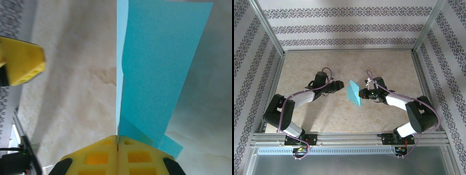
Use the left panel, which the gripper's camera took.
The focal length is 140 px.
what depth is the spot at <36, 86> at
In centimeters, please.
about 45.1 centimeters
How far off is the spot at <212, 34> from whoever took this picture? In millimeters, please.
about 122 millimeters
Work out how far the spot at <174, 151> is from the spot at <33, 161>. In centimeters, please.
about 40.9 centimeters
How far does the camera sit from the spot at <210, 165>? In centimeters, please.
about 11.4 centimeters
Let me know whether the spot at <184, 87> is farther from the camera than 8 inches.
no
